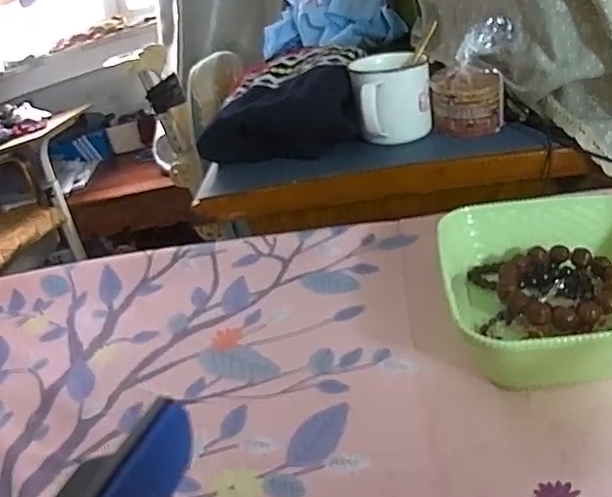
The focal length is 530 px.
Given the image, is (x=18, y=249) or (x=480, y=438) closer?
(x=480, y=438)

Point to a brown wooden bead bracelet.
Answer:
(567, 284)

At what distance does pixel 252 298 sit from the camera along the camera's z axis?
0.44 metres

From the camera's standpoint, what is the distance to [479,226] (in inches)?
15.40

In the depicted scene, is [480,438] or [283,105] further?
[283,105]

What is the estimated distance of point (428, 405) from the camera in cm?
29.9

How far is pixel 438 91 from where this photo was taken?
54.0 centimetres

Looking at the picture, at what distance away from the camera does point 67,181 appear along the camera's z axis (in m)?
1.77

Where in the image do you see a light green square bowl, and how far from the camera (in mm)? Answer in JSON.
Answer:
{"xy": [602, 357], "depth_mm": 259}

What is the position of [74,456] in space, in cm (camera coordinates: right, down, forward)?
(-16.2, 13.6, 31.3)

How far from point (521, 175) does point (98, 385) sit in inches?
17.37

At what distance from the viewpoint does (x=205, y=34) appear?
61.76 inches

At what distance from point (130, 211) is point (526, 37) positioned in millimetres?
1417

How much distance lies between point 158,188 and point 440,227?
1.36m

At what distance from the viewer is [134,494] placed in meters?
0.09

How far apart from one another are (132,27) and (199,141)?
4.679 ft

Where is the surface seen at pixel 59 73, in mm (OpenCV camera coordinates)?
(-976, -664, 1800)

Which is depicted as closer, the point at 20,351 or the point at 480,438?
the point at 480,438

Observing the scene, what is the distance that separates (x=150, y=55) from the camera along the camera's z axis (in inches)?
49.05

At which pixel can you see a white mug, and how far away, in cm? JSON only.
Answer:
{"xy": [392, 100], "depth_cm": 52.7}
